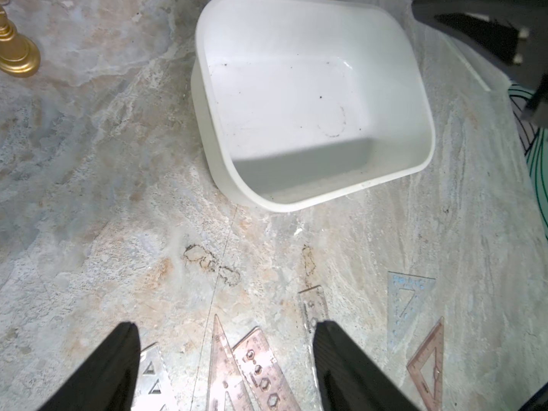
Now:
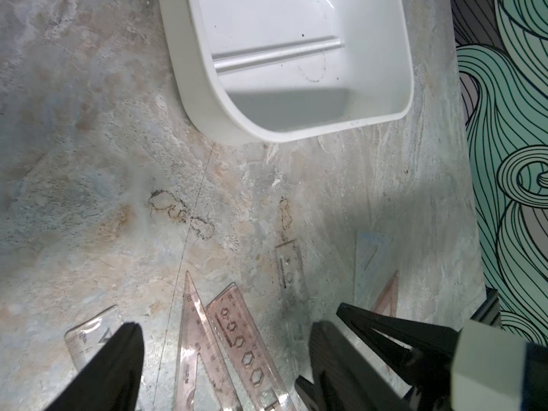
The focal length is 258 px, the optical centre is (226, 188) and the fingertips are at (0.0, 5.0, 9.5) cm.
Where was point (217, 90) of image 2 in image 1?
[232, 174]
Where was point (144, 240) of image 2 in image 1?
[180, 287]
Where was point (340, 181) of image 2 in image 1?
[366, 226]
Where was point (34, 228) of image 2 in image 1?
[99, 279]
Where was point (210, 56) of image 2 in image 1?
[228, 139]
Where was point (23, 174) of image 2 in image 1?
[93, 238]
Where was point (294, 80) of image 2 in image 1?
[313, 138]
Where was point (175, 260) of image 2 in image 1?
[206, 304]
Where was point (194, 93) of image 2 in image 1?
[217, 170]
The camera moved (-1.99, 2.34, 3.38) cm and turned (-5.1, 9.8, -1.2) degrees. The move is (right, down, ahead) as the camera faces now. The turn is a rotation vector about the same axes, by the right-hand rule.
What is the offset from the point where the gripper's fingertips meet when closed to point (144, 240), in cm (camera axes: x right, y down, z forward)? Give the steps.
Match in image 1: (180, 287)
Lens distortion: small, but non-square pixels can throw off triangulation
Depth by eye ≈ 17.4 cm
Right of the camera ≈ -5.6 cm
Down from the camera ≈ 3.3 cm
Offset = (right, down, depth) − fingertips = (-5.6, 3.3, 17.4) − (0.0, 5.0, 9.5) = (-5.6, -1.7, 7.9) cm
Between the fingers? no
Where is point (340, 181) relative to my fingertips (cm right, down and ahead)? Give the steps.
Match in image 1: (366, 226)
Lens distortion: small
Corrected for the turn = (366, 226) rotated by (5.1, -9.8, 1.2) degrees = (312, 203)
Parallax in x = 312 − 340 = -28 px
Pixels from centre = 312 − 226 = 86 px
Depth = (focal length × move right − pixels from centre × move ahead) ÷ parallax = (258 × (-1.99) − 86 × 3.38) ÷ (-28) = (-513.42 − 290.68) ÷ (-28) = -804.1 ÷ (-28) = 28.7 cm
Right of the camera = (x − centre x) × depth ÷ focal length = (340 − 226) × 28.7 ÷ 258 = 12.7 cm
Down from the camera = (y − centre y) × depth ÷ focal length = (181 − 188) × 28.7 ÷ 258 = -0.8 cm
Offset = (right, down, depth) − fingertips = (12.7, -0.8, 28.7) − (0.0, 5.0, 9.5) = (12.7, -5.8, 19.2) cm
Between the fingers? no
